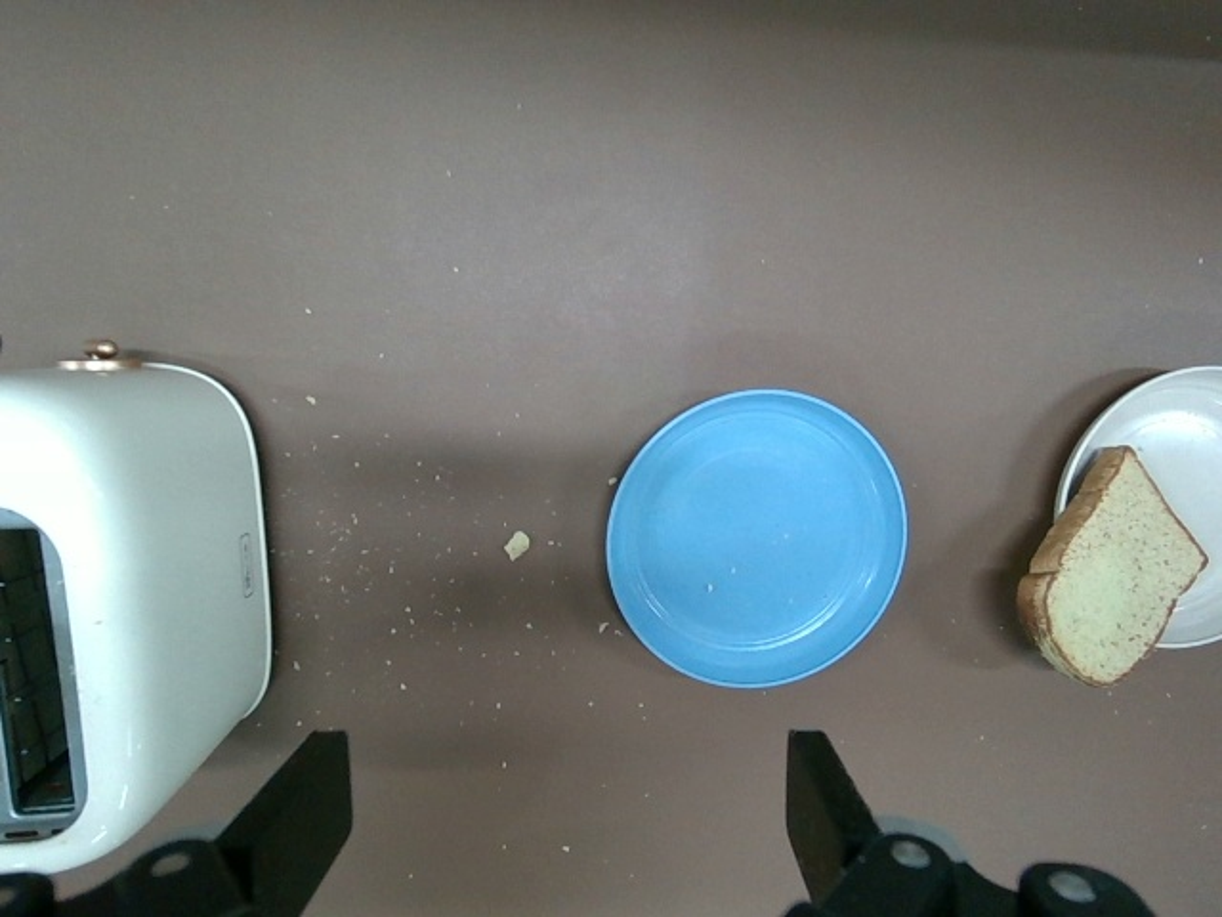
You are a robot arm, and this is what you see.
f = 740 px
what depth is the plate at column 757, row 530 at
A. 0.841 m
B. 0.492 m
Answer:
B.
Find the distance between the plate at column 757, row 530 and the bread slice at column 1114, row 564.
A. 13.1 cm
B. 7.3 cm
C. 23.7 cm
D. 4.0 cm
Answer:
C.
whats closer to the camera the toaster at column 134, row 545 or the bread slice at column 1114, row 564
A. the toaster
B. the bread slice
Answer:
A.
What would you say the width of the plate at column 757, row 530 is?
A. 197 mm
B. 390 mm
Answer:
A.
